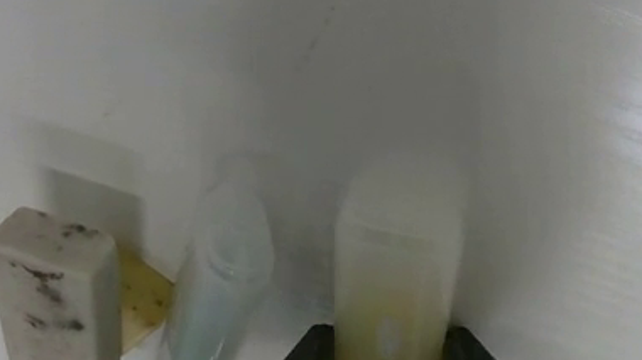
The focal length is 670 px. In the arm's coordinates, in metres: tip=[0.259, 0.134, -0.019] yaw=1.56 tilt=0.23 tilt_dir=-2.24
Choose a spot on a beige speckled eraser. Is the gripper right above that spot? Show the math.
Beige speckled eraser: pixel (56, 281)
Spot straight below the gripper: (388, 339)
Error right in the image ≈ -0.057 m
Error up in the image ≈ 0.029 m
Image right, in the arm's axes = (cos(yaw), sin(yaw)) = (cos(1.56), sin(1.56)) = (0.011, 1.000)
Image up, in the arm's axes = (-sin(yaw), cos(yaw)) = (-1.000, 0.011)
Move = error right × image right + error up × image up = -0.057 × (0.011, 1.000) + 0.029 × (-1.000, 0.011) = (-0.030, -0.057) m
Target = tip + move = (0.259, 0.134) + (-0.030, -0.057) = (0.229, 0.077) m
Length of the move = √((-0.030)² + (-0.057)²) = 0.064 m
Lined up (within 0.02 m)? 0.064 ≥ 0.02, so no
